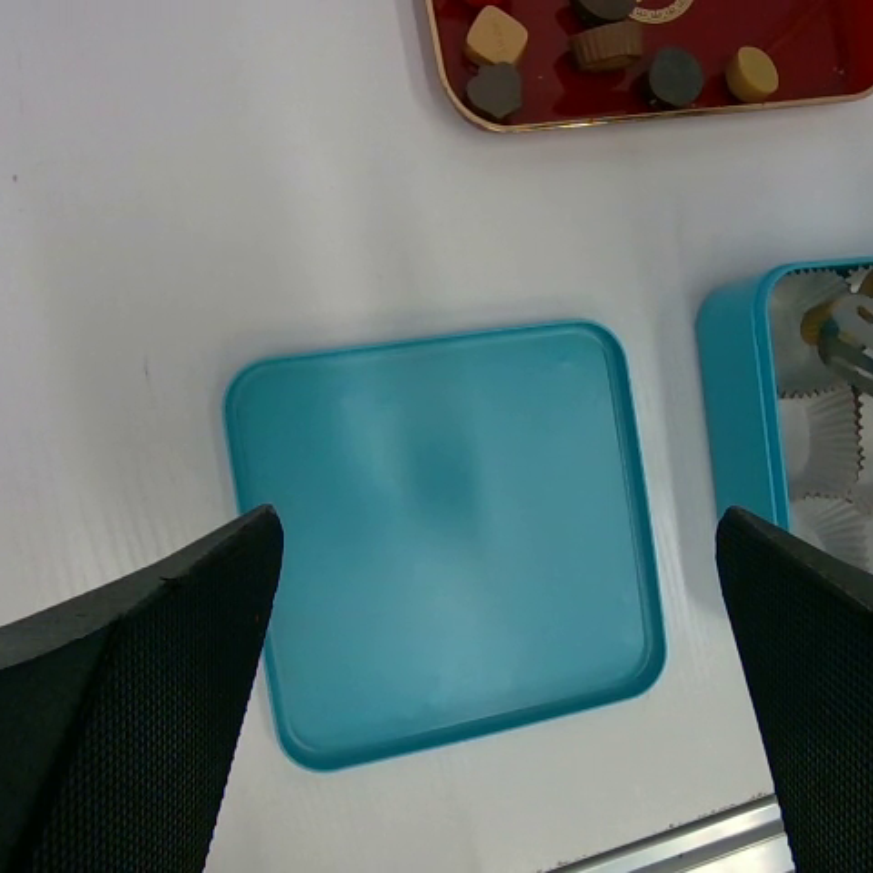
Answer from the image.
To reach the red tray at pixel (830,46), the hand has to go right.
With respect to the gripper tips, the lateral displacement of the blue box at pixel (733,328) is 10.6 centimetres to the right.
Measured from the camera, the red tray is 37.8 centimetres away.
